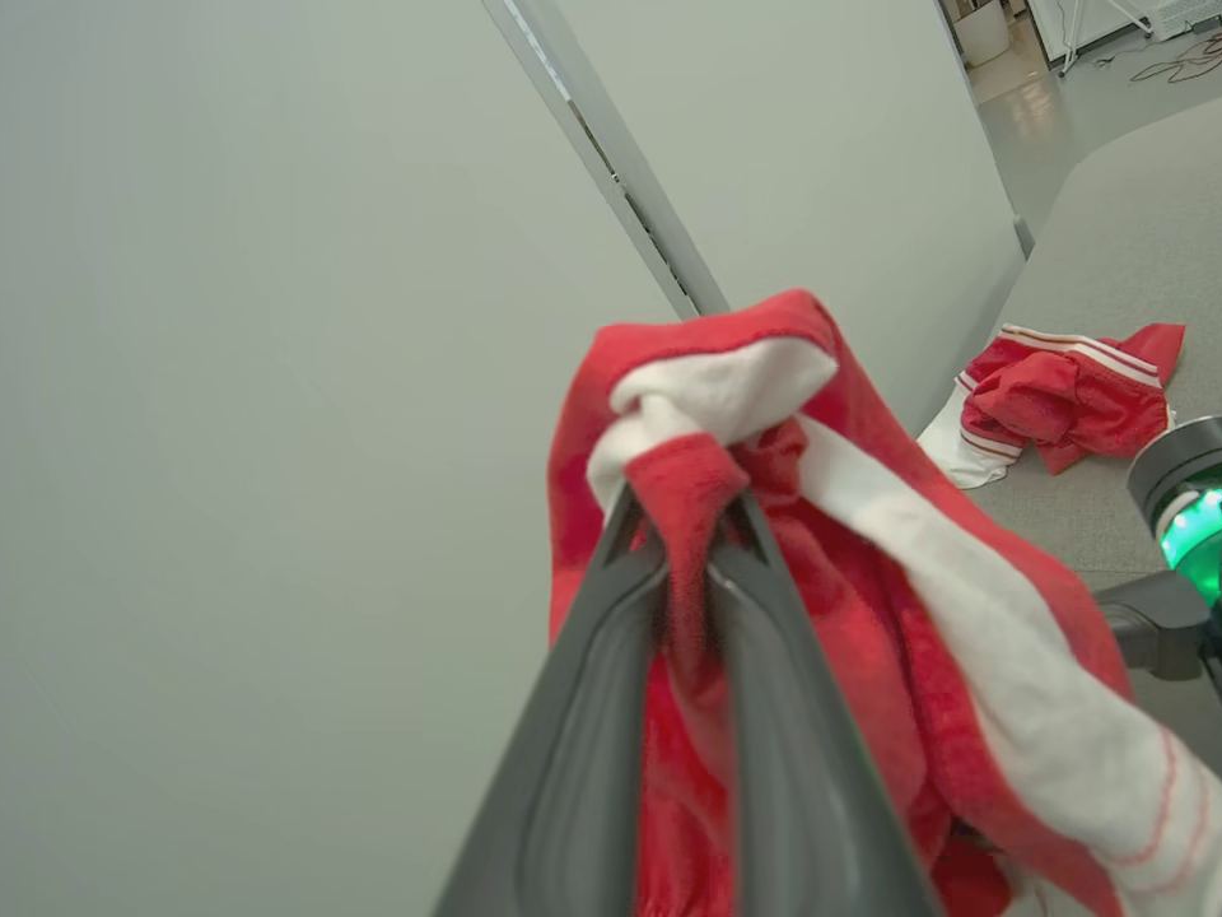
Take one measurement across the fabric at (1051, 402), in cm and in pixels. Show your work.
True size ≈ 12.1 cm
Edge pixels: (1051, 335), (1052, 474)
Apparent size = √((1052 - 1051)² + (474 - 335)²) = 139 px
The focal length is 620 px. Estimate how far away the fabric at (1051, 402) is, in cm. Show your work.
Distance from the camera = focal length × true size / apparent size = 620 × 12.1 / 139 = 54.0 cm
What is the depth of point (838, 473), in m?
0.108
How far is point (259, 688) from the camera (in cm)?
46.5
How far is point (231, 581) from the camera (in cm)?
45.4
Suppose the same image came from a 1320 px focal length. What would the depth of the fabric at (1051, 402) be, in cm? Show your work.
Distance from the camera = focal length × true size / apparent size = 1320 × 12.1 / 139 = 114.9 cm
